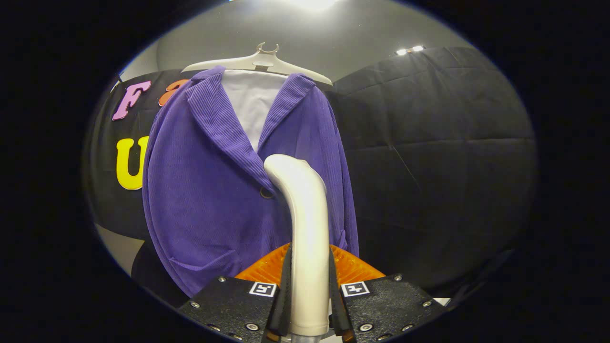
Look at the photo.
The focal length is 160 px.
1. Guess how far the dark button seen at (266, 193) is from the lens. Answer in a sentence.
It's about 214 mm away.
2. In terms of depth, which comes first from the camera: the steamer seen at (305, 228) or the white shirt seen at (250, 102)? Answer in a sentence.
The steamer is closer to the camera.
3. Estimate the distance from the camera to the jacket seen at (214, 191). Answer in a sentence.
Its depth is about 189 mm.
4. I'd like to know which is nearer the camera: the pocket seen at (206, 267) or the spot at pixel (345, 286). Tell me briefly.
Going with the spot at pixel (345, 286).
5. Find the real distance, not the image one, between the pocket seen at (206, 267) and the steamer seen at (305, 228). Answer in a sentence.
It comes to 193 mm.
